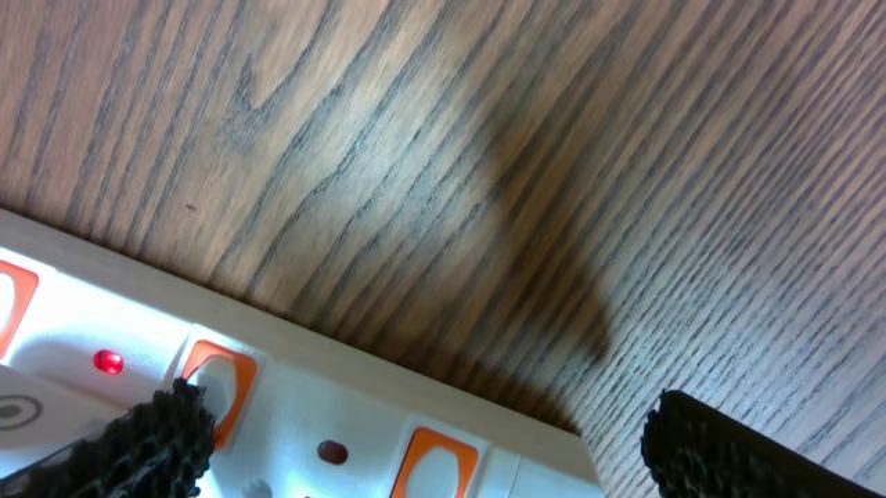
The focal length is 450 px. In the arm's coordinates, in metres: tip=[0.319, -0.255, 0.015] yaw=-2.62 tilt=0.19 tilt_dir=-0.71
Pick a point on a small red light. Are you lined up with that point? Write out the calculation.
Small red light: pixel (108, 360)
Where the gripper would land: (444, 355)
Gap right in the image ~ -0.074 m
Gap up in the image ~ 0.007 m
Image right, in the arm's axes = (cos(yaw), sin(yaw)) = (cos(-2.62), sin(-2.62)) = (-0.867, -0.498)
Image up, in the arm's axes = (-sin(yaw), cos(yaw)) = (0.498, -0.867)
Move = gap right * image right + gap up * image up = -0.074 * (-0.867, -0.498) + 0.007 * (0.498, -0.867) = (0.068, 0.031) m
New position = tip + move = (0.319, -0.255) + (0.068, 0.031) = (0.387, -0.224) m
Length of the move = sqrt(0.068**2 + 0.031**2) = 0.075 m
Lined up (within 0.02 m)? 0.075 >= 0.02, so no
